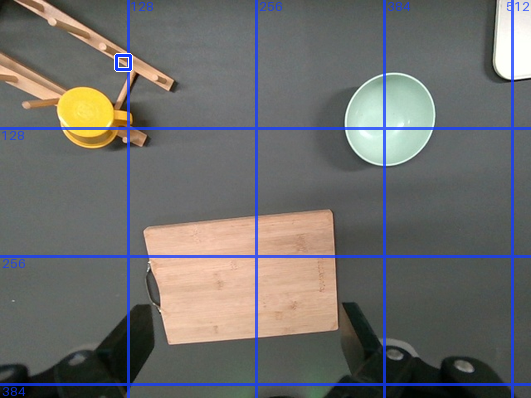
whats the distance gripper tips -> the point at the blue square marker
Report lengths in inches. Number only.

17.7

